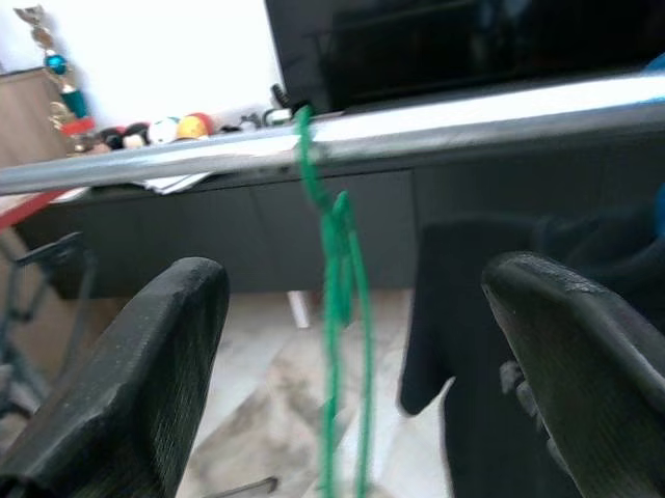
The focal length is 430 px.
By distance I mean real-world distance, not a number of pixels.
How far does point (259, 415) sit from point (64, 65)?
1243mm

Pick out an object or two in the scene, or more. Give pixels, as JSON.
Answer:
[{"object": "green hanger", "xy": [339, 312]}]

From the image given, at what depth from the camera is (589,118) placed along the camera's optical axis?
0.177 m

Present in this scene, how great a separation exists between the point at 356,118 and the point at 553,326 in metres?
0.158

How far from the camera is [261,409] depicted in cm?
110.0

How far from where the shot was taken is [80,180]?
289mm

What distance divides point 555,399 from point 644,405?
0.020 m

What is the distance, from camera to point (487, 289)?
99 mm

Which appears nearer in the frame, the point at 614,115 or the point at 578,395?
the point at 578,395

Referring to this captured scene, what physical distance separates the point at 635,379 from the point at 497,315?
0.039 meters

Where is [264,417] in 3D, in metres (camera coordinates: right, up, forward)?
(-0.187, -0.428, 1.078)

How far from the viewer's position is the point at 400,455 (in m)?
0.945

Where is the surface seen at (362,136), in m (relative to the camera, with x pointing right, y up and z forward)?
(0.012, 0.056, 0.210)

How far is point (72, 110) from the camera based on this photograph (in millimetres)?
1372

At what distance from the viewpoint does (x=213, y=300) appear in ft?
0.289

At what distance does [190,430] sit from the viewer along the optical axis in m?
0.076

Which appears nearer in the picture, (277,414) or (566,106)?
(566,106)

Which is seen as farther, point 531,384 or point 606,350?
point 531,384
